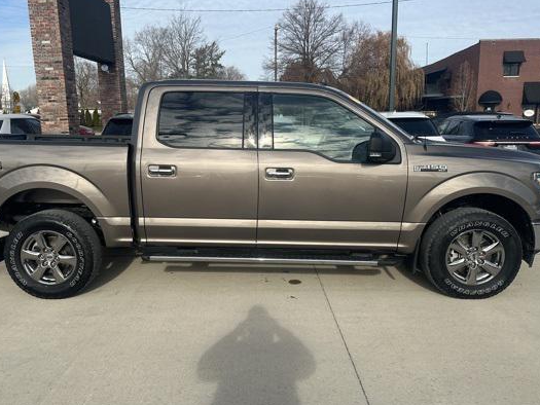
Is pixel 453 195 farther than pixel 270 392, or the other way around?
pixel 453 195

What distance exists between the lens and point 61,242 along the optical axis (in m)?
4.05

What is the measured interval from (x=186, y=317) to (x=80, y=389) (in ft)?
3.73

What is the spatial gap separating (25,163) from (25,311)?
4.38ft

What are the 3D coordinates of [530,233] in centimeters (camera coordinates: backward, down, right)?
(-427, 30, 244)

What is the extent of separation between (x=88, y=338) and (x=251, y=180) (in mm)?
1884

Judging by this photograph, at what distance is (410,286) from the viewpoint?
4.60m

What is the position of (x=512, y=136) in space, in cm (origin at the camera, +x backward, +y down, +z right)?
(-948, -138, 506)

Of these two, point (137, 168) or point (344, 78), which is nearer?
point (137, 168)

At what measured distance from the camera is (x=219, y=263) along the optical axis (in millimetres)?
4540

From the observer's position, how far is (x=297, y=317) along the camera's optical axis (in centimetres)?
384

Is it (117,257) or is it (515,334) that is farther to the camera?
(117,257)

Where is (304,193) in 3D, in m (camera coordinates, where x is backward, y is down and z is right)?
(-4.04, -0.08, 0.32)

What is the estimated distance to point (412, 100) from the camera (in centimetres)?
3861

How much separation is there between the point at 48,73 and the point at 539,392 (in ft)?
37.5

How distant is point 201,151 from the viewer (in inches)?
158

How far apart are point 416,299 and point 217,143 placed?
2394 mm

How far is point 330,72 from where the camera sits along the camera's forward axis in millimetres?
38458

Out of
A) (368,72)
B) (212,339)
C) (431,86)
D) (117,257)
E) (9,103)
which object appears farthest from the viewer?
(9,103)

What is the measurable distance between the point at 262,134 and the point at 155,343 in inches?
80.4

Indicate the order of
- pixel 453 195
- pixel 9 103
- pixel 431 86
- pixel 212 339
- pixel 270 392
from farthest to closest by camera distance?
pixel 9 103, pixel 431 86, pixel 453 195, pixel 212 339, pixel 270 392

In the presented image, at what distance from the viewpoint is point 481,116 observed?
1017cm

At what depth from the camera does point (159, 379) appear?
2921 millimetres
